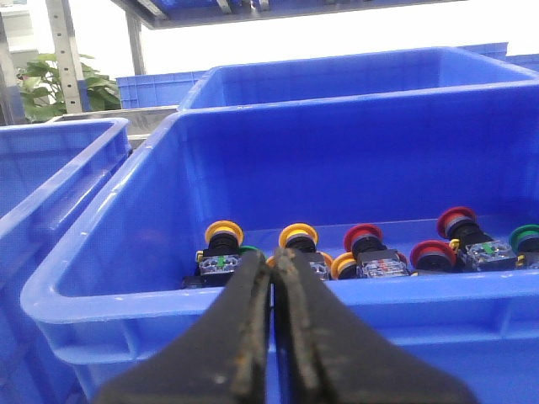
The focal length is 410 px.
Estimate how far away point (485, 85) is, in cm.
45.4
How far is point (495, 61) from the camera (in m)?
0.582
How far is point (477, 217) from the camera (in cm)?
50.4
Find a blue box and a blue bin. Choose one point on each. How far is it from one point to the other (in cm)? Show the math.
Blue box: at (434, 69), depth ≈ 74.8 cm
Blue bin: at (388, 160), depth ≈ 47.8 cm
Difference across the image ≈ 23.9 cm
Depth difference = 74.8 - 47.8 = 27.0 cm
Total distance = √(difference across the image² + depth difference²) = √(23.9² + 27.0²) = 36.1 cm
